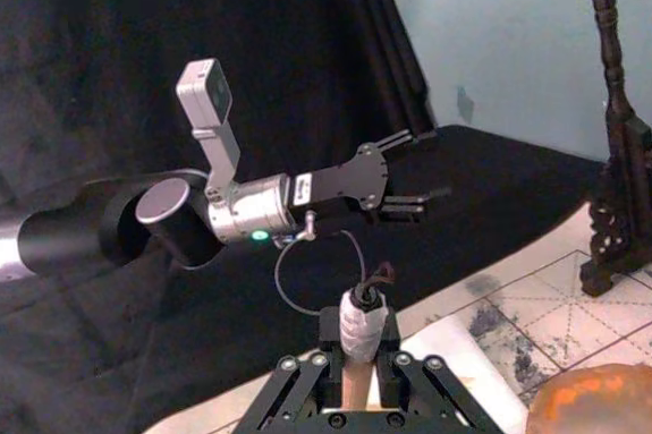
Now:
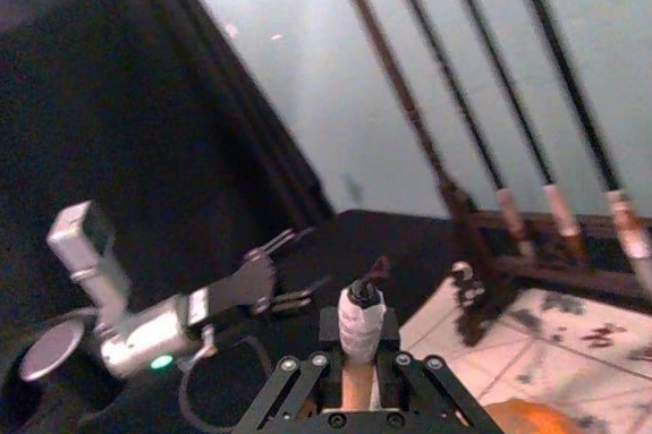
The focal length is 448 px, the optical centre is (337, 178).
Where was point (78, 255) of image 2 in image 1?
[200, 112]
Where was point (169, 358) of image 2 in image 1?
[265, 234]
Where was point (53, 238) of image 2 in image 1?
[180, 89]
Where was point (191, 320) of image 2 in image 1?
[294, 201]
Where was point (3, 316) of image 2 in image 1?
[115, 162]
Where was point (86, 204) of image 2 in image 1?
[211, 61]
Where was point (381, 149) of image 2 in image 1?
[514, 62]
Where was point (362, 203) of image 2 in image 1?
[471, 120]
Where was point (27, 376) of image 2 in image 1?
[142, 219]
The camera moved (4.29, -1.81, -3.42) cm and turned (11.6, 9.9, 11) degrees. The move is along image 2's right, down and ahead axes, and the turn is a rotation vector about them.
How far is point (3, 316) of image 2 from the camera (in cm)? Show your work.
Same point in image 1: (115, 162)
Lens distortion: small
With the camera's turn undone = (115, 162) rotated by (-11.6, -9.9, -11) degrees = (12, 314)
Disparity in x = 12 − 3 = 9 px, too small to triangulate
Estimated depth ≈ 81.1 cm
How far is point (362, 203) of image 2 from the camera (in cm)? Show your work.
Same point in image 1: (471, 120)
Lens distortion: small
With the camera's turn undone = (471, 120) rotated by (-11.6, -9.9, -11) degrees = (385, 195)
Disparity in x = 385 − 362 = 23 px
Pixels from centre = 385 − 337 = 48 px
Depth = (focal length × move right − pixels from centre × move ahead) / disparity = (448 × 4.29 − 48 × (-3.42)) / 23 = (1921.92 − (-164.16)) / 23 = 2086.08 / 23 = 90.7 cm
